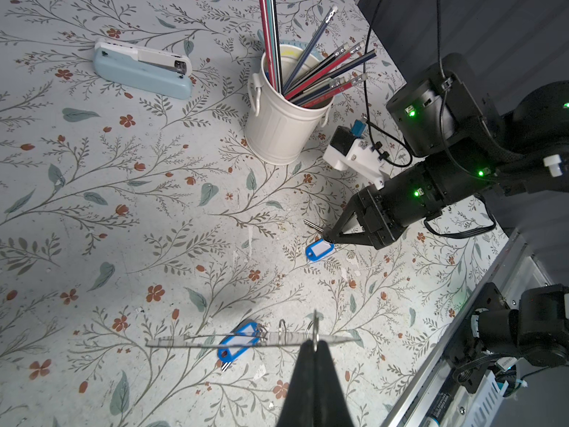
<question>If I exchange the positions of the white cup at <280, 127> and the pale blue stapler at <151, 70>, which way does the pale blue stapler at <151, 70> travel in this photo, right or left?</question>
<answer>right</answer>
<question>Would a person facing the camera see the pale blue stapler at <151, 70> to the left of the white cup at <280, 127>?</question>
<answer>no</answer>
